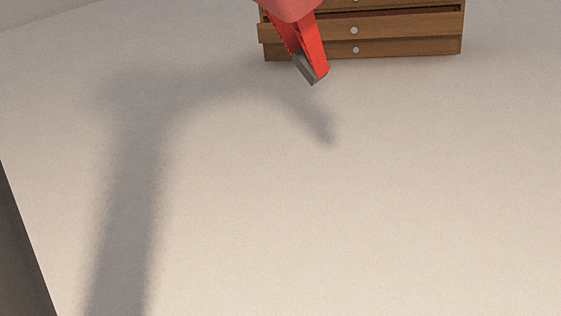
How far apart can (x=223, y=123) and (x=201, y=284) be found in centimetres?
66.7

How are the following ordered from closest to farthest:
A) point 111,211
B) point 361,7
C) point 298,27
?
point 298,27
point 111,211
point 361,7

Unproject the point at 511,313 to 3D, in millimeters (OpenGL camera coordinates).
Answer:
(326, -219, -618)

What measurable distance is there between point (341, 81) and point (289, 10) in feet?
3.757

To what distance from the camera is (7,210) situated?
0.295 metres

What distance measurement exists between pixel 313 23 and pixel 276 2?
0.062m

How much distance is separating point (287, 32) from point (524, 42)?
1545 mm

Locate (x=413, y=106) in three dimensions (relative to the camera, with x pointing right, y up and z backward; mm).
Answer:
(393, 153, -1289)

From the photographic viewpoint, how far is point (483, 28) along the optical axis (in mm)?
1974

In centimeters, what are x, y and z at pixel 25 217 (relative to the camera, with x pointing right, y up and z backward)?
(-56.6, -13.1, -96.8)

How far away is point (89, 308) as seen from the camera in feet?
2.322

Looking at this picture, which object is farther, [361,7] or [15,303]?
[361,7]

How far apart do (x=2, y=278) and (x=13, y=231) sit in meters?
0.031

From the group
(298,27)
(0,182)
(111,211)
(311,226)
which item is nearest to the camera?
(0,182)

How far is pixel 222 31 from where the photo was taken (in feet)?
8.149

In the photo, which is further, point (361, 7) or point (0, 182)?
point (361, 7)

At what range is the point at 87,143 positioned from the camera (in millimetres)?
1292

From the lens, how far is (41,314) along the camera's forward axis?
0.328 metres

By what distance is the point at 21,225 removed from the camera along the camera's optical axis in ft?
1.027

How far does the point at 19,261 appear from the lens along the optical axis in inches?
12.02

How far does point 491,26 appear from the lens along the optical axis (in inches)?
78.34

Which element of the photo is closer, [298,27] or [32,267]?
[32,267]

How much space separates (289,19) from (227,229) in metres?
0.517
